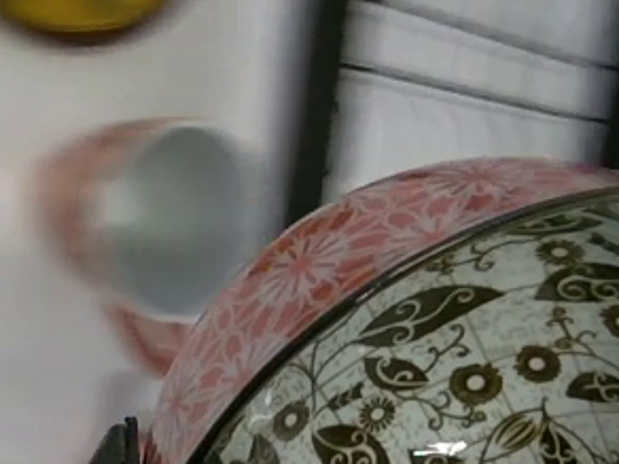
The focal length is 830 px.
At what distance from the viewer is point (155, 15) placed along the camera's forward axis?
1.381ft

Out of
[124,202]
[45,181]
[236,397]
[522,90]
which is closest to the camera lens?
[236,397]

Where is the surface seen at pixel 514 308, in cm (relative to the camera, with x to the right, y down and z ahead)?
(4.0, 1.5, 16.8)

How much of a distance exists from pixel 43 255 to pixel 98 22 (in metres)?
0.113

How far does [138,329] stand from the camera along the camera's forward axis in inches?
15.13

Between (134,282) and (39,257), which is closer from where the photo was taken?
(134,282)

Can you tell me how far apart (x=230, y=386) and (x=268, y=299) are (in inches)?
0.63

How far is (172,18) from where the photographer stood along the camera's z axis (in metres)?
0.428

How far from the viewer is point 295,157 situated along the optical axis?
0.479 metres

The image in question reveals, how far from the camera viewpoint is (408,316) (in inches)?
6.56

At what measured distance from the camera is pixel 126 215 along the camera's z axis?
0.316 metres

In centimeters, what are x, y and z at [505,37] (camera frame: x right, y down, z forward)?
(12.4, -12.3, 57.6)

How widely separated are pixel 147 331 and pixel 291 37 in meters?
0.192

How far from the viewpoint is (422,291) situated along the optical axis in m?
0.164

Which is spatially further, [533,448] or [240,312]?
[533,448]

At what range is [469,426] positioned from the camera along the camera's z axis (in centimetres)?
17.6

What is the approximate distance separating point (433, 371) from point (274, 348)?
0.075 metres
